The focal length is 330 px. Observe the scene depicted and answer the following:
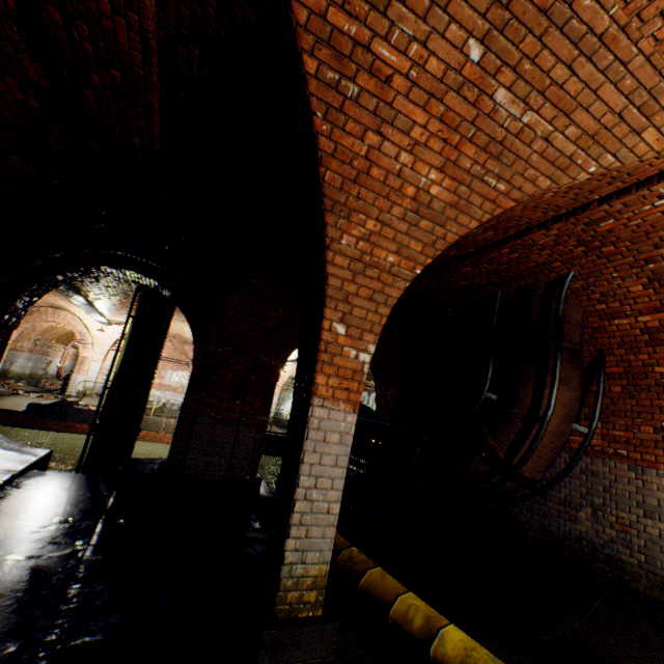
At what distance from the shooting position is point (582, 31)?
208cm

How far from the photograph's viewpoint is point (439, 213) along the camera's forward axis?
2932 millimetres

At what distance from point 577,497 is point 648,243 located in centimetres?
386

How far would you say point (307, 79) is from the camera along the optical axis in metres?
2.20

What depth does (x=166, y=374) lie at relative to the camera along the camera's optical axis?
20.0 m

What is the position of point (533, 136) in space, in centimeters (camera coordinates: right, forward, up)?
(159, 261, 154)

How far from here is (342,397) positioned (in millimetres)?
2904

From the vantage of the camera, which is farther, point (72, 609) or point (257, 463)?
point (257, 463)

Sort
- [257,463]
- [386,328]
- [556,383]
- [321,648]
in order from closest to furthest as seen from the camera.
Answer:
[321,648] < [556,383] < [257,463] < [386,328]

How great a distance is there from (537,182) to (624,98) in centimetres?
70

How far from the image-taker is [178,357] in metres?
20.4

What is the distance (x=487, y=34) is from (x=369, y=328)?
2.17 m

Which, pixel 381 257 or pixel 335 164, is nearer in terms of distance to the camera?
pixel 335 164

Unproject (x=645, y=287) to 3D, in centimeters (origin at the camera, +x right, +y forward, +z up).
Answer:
(404, 427, 57)

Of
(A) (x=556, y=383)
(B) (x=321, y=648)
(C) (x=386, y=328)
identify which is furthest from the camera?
(C) (x=386, y=328)

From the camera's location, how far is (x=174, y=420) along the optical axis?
17.9 m

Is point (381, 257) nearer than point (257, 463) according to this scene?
Yes

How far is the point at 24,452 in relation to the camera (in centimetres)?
737

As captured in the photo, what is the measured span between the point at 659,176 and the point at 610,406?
350 cm

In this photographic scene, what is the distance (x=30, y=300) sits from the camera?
20.3 feet

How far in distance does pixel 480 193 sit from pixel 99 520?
22.2ft

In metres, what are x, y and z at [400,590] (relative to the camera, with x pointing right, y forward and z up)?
(0.66, 3.19, -2.49)

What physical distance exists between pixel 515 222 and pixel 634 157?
4.06 ft
